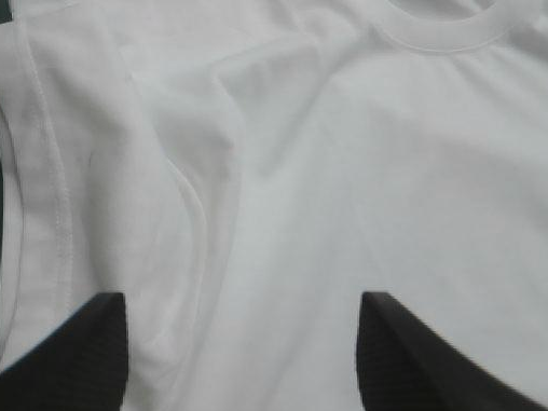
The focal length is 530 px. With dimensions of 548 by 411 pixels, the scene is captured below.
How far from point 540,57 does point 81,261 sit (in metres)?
0.312

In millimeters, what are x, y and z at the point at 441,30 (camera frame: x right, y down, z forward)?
(108, -114, 353)

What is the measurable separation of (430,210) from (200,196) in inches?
5.27

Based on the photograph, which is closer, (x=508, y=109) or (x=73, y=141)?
(x=73, y=141)

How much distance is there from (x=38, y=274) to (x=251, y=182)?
11.5cm

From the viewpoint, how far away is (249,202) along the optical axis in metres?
0.284

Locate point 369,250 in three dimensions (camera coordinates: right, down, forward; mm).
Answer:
(52, 25, 295)

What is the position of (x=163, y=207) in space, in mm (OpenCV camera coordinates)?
(-51, 1, 242)

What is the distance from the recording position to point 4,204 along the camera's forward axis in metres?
0.245

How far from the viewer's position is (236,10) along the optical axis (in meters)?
0.320

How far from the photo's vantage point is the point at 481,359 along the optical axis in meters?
0.293

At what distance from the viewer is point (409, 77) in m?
0.339

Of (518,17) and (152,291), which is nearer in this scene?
(152,291)

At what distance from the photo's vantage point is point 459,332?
0.966 feet

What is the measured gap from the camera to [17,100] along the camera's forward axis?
0.843 feet

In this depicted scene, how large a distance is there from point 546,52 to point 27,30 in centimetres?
31.8

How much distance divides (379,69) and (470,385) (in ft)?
0.912

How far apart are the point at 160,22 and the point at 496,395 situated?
277 millimetres

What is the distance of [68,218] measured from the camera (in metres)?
0.244

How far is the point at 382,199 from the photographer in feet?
1.008
